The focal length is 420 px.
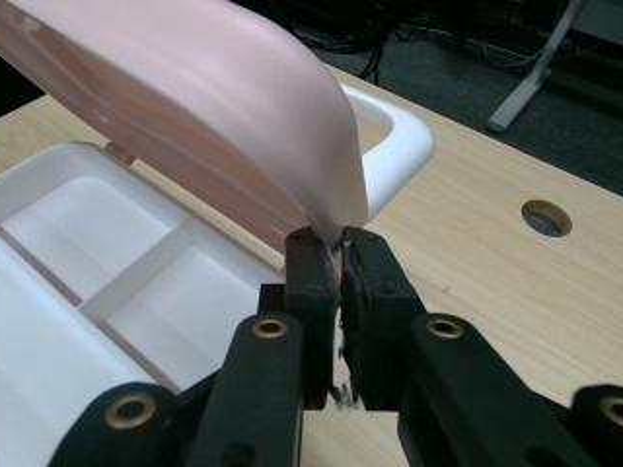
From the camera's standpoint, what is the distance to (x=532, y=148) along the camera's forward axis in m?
1.469

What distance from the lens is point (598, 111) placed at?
5.352 ft

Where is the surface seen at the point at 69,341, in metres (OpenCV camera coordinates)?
(-0.122, 0.054, 0.206)

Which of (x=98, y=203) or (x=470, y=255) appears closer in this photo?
(x=98, y=203)

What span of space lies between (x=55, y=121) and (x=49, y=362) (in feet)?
1.204

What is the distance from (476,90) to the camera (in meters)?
1.696

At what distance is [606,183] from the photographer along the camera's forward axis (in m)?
1.392

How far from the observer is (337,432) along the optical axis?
0.296 meters

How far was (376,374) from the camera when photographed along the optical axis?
0.078 meters

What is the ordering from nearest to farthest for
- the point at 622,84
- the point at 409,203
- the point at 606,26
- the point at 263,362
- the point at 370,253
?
the point at 263,362, the point at 370,253, the point at 409,203, the point at 606,26, the point at 622,84

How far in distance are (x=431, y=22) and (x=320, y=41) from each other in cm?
55.1

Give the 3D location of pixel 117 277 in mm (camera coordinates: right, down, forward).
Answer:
(-101, 23, 217)

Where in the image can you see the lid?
(203, 88)

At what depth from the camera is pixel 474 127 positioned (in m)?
1.548

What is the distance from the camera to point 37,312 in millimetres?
215

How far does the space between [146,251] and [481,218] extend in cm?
32.6

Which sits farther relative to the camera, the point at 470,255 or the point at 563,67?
the point at 563,67

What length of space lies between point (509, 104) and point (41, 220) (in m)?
1.636
